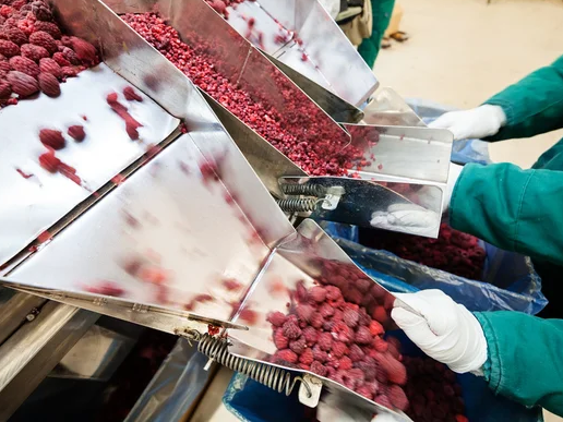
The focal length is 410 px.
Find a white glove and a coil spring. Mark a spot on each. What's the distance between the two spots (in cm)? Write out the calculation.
White glove: pixel (442, 329), depth: about 47.6 cm
Coil spring: pixel (250, 366), depth: about 44.1 cm
Difference in the image plane: about 21.9 cm
Depth difference = 47.6 - 44.1 = 3.5 cm
Straight-line distance = sqrt(difference in the image plane^2 + depth difference^2) = sqrt(21.9^2 + 3.5^2) = 22.2 cm
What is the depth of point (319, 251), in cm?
51.2
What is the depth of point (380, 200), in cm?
53.0
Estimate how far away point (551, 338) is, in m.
0.443
